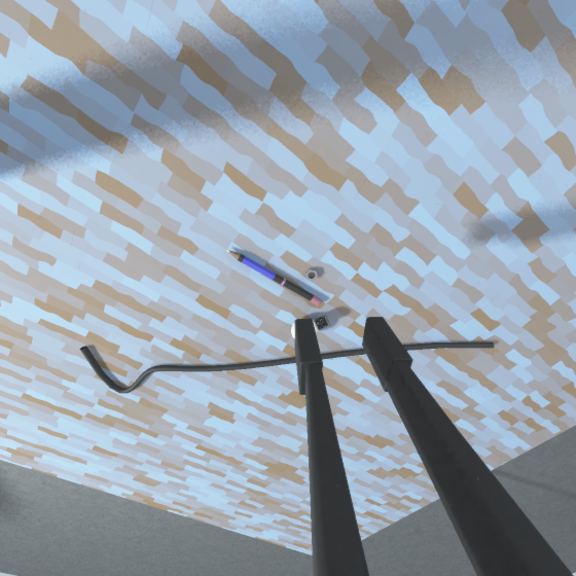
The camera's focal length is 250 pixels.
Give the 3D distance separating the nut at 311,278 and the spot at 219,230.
Roughly 88 mm.

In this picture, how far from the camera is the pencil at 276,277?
Roughly 220 mm.

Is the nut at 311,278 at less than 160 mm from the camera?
No.

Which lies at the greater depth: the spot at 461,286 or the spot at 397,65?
The spot at 461,286.

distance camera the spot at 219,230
Roughly 209 mm.

